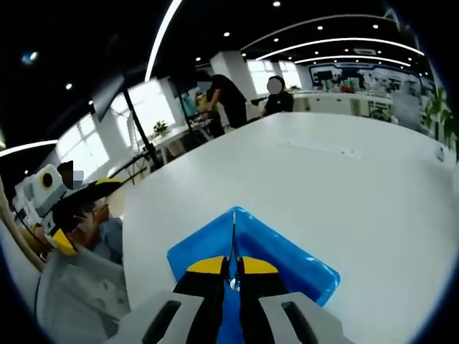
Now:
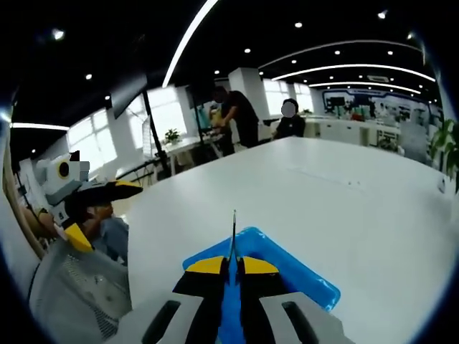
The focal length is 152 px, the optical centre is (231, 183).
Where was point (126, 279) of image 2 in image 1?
[123, 278]
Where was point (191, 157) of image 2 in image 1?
[183, 146]
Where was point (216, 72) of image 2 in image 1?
[198, 58]
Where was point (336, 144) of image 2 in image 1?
[326, 116]
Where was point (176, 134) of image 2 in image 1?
[165, 125]
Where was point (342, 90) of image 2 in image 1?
[329, 64]
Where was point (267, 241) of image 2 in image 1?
[256, 222]
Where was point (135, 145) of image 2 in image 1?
[126, 143]
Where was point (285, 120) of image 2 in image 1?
[273, 97]
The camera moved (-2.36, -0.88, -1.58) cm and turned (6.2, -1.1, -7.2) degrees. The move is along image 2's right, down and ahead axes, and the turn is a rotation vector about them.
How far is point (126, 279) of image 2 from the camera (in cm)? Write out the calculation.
Same point in image 1: (123, 278)
Lens distortion: too large to triangulate
Estimated depth: about 20.3 cm
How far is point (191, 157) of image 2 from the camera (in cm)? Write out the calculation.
Same point in image 1: (183, 146)
Lens distortion: small
With the camera's turn undone = (183, 146) rotated by (-6.2, 1.1, 7.2) degrees = (191, 158)
Disparity in y = 158 - 157 = 1 px, too small to triangulate
Estimated depth: about 270.6 cm
